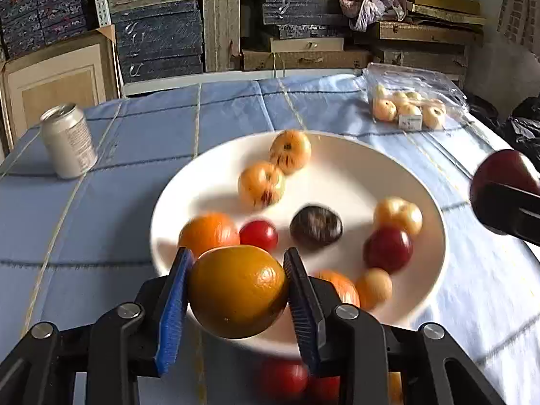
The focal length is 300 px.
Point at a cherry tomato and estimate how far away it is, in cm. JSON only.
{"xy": [260, 233], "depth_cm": 23.0}
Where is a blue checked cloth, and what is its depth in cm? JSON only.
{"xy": [40, 246], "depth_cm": 26.2}
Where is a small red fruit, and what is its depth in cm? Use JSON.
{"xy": [388, 248], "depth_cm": 19.7}
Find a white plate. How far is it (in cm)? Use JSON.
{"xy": [348, 176], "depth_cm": 31.5}
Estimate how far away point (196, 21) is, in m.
1.151
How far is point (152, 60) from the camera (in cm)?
122.4
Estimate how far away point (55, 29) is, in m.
1.087
